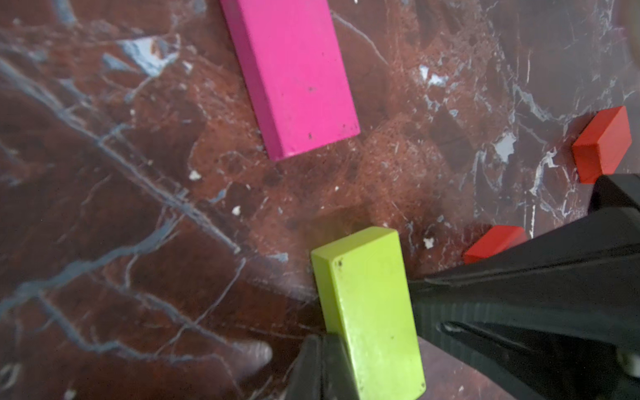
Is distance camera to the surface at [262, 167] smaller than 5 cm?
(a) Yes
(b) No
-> b
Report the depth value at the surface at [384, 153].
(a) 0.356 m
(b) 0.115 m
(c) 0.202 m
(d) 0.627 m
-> b
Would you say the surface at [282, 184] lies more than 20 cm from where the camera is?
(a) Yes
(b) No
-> b
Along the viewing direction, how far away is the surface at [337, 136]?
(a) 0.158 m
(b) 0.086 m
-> b
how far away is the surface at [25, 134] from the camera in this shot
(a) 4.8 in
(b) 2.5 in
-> b
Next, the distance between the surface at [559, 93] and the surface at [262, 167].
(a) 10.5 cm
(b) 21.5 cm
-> b
